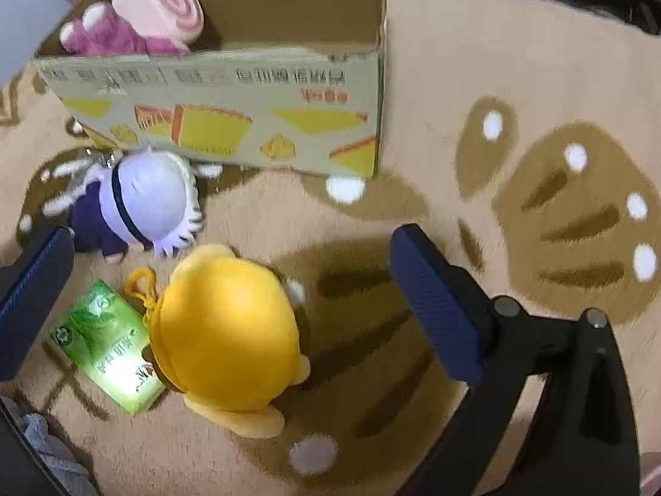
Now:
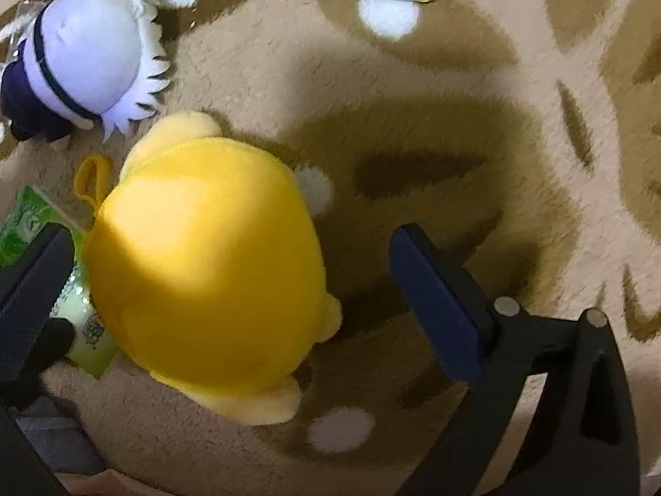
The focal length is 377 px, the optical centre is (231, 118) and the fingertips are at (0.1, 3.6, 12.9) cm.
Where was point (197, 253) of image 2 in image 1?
[224, 317]
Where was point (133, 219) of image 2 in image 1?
[184, 298]
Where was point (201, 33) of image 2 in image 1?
[223, 196]
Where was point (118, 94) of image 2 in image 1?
[168, 229]
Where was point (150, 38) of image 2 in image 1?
[192, 196]
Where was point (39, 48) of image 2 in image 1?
[116, 191]
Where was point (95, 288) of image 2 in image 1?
[156, 337]
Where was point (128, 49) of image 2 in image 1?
[179, 201]
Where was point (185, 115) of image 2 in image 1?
[213, 245]
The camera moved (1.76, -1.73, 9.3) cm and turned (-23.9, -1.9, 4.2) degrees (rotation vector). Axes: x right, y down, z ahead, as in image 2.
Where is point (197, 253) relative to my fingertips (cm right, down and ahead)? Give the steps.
Same point in image 1: (224, 317)
Lens distortion: too large to triangulate
Depth ≈ 10.5 cm
Right of the camera = (x - centre x) * depth / focal length = (197 - 231) * 10.5 / 377 = -0.9 cm
Down from the camera = (y - centre y) * depth / focal length = (253 - 118) * 10.5 / 377 = 3.8 cm
Offset = (right, down, depth) - fingertips = (-0.9, 3.8, 10.5) - (0.1, 3.6, 12.9) = (-1.0, 0.2, -2.4) cm
If I closed now, would that point be between the fingertips? yes
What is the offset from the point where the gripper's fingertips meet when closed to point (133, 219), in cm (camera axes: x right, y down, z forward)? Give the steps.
Same point in image 1: (184, 298)
Lens distortion: too large to triangulate
Depth ≈ 11.3 cm
Right of the camera ≈ -3.1 cm
Down from the camera ≈ 3.2 cm
Offset = (right, down, depth) - fingertips = (-3.1, 3.2, 11.3) - (0.1, 3.6, 12.9) = (-3.2, -0.4, -1.6) cm
If I closed now, would that point be between the fingertips? maybe
